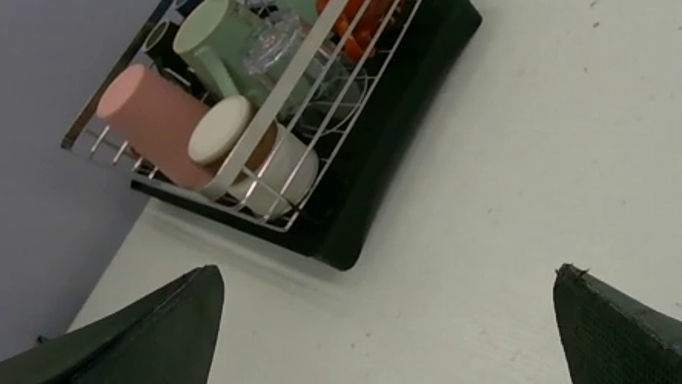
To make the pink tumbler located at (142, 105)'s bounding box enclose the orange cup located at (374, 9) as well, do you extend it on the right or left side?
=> right
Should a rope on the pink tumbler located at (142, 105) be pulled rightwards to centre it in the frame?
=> yes
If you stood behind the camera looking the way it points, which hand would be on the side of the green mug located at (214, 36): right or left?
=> left
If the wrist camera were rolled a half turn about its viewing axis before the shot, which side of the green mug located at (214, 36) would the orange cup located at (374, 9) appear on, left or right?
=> left
